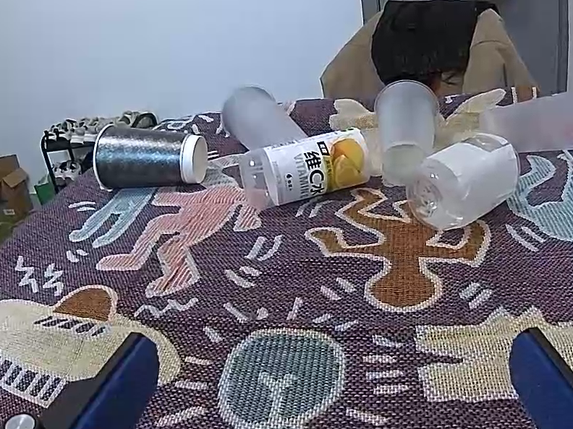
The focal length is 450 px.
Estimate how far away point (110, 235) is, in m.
0.45
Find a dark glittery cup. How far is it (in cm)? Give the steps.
Position in the image: (150, 155)
Opposite edges: (150, 128), (150, 188)
Size in pixels = 188 − 128 = 60 px
Physical size ≈ 7.5 cm
Distance = focal length × physical size / size in pixels = 450 × 7.5 / 60 = 56.2 cm
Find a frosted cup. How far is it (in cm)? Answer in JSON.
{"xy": [260, 126], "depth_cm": 56.5}
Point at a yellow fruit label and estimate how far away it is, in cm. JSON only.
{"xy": [308, 166], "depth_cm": 44.2}
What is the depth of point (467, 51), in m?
0.99
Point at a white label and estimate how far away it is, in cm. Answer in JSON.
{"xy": [466, 179], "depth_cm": 36.2}
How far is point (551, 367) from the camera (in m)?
0.09
